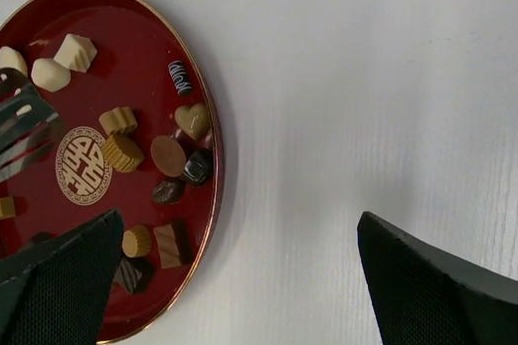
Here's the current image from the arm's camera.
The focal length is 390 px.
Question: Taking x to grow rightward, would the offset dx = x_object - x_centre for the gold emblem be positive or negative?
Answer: negative

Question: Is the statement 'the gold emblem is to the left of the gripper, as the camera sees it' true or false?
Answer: true

